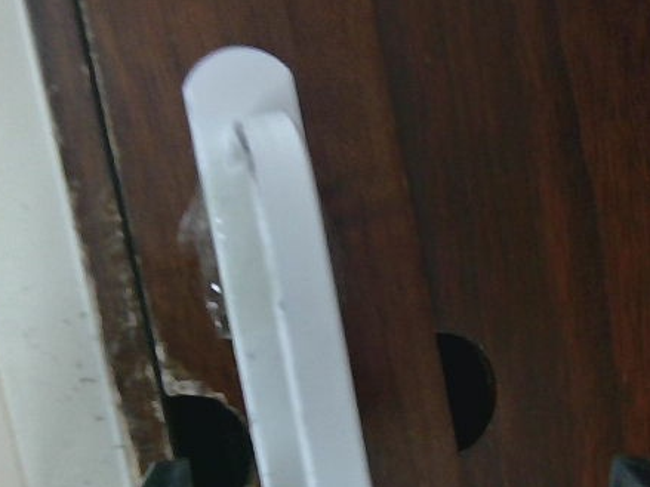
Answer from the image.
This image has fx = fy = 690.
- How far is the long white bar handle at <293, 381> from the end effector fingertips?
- Around 3.0 centimetres.
